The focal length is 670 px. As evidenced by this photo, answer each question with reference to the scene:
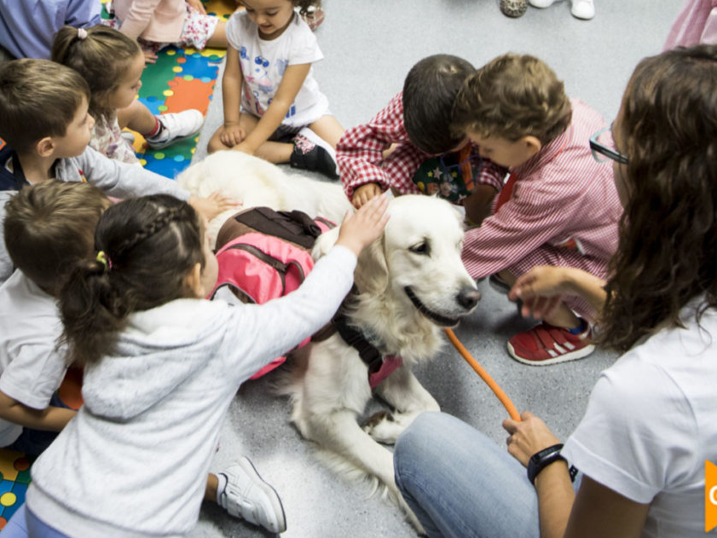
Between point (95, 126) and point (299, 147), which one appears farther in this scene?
point (299, 147)

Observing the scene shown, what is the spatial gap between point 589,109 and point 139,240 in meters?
1.28

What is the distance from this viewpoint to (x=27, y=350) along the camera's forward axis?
138 centimetres

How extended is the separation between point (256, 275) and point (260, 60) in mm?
1080

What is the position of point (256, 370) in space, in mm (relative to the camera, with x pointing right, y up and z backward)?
(-190, -189, -1260)

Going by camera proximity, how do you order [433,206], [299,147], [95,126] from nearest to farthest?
[433,206], [95,126], [299,147]

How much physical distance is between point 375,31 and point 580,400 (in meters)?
1.92

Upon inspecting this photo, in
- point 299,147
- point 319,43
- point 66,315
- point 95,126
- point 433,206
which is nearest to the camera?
point 66,315

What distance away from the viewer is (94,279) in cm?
110

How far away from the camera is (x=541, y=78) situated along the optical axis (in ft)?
5.12

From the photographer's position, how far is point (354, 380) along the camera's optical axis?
1.58 meters

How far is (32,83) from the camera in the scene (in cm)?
163

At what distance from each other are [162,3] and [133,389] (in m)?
2.05

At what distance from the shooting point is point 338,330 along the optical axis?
158 cm

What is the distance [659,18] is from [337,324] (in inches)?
98.5

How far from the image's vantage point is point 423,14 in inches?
122

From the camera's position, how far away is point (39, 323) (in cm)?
141

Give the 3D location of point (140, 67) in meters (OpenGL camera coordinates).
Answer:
(-0.66, 0.60, -2.05)

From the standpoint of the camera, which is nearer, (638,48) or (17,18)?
(17,18)

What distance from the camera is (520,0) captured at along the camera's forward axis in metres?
3.08

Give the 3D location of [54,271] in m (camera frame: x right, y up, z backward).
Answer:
(-0.61, -0.01, -1.38)

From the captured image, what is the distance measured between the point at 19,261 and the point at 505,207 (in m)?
1.12
